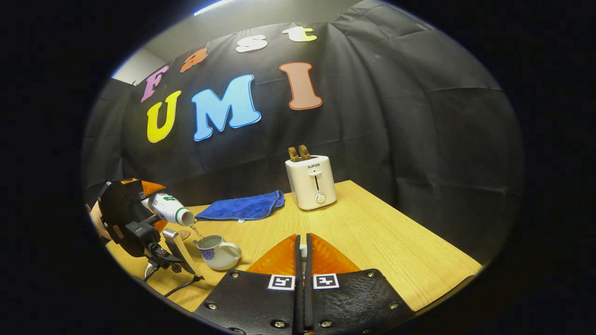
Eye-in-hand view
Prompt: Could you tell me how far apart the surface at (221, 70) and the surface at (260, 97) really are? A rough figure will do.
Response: 0.35 m.

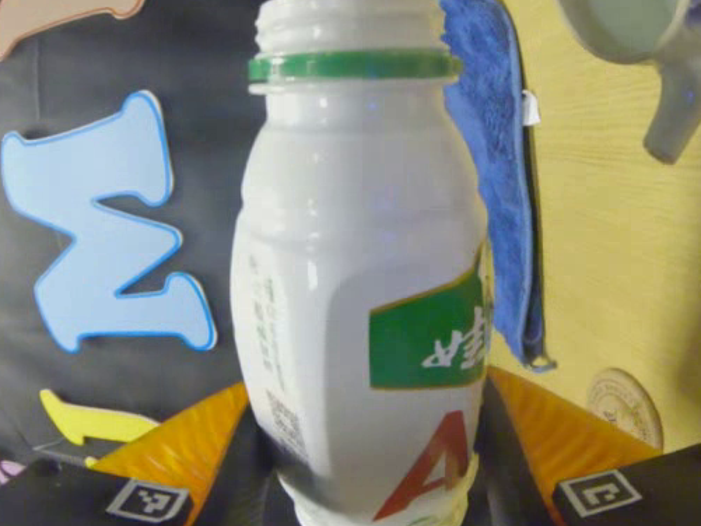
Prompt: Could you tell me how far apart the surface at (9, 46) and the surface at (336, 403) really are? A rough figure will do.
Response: 0.86 m.

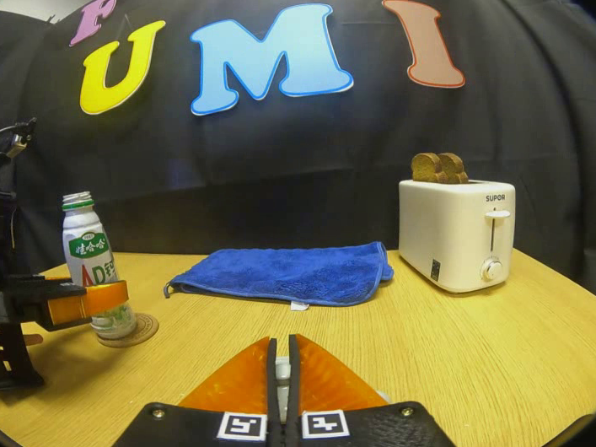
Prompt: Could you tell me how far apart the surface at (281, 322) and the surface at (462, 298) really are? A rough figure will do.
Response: 0.24 m.

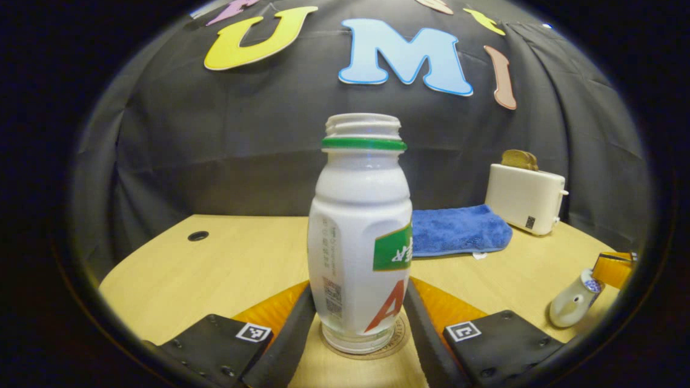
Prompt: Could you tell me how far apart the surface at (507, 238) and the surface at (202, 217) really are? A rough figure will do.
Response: 0.80 m.

